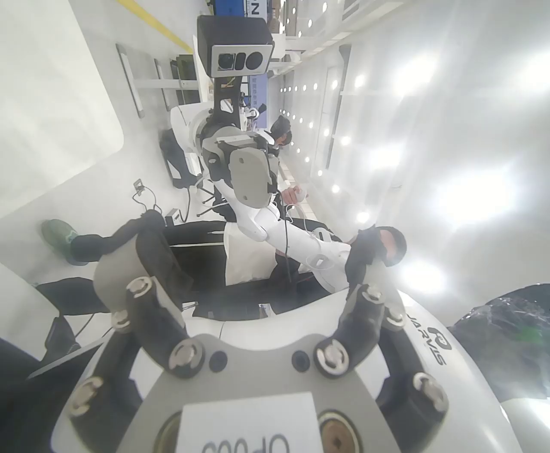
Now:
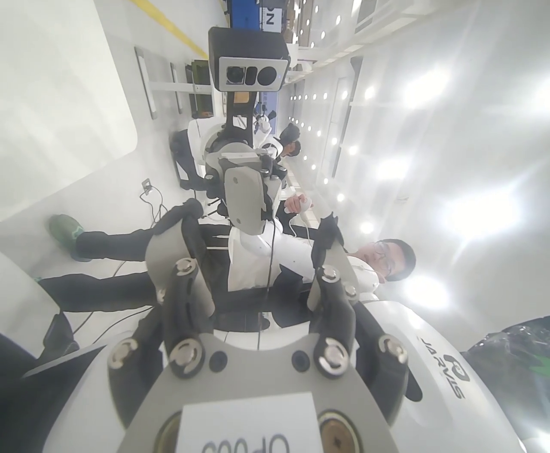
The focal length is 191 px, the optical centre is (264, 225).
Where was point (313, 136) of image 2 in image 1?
[305, 128]
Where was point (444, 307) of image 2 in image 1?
[439, 291]
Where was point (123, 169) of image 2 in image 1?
[113, 170]
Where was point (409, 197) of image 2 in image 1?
[402, 184]
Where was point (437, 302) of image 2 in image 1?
[433, 286]
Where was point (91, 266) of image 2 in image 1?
[88, 269]
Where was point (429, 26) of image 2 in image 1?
[416, 10]
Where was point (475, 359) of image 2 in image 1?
[460, 331]
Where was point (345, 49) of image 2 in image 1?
[333, 37]
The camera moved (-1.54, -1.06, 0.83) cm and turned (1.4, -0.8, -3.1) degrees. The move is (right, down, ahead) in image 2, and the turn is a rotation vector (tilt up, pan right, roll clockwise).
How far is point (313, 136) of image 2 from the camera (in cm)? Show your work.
In image 1: (305, 128)
Lens distortion: small
Without the rotation = (305, 128) rotated by (-1.4, 0.8, 3.1) degrees = (312, 136)
Shift in x = 312 - 313 = -1 px, too small to triangulate
Estimated depth ~ 664.5 cm
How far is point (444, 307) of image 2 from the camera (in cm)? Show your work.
In image 1: (439, 291)
Lens distortion: small
Without the rotation = (439, 291) rotated by (-1.4, 0.8, 3.1) degrees = (442, 307)
Shift in x = 442 - 444 = -2 px, too small to triangulate
Estimated depth ~ 334.0 cm
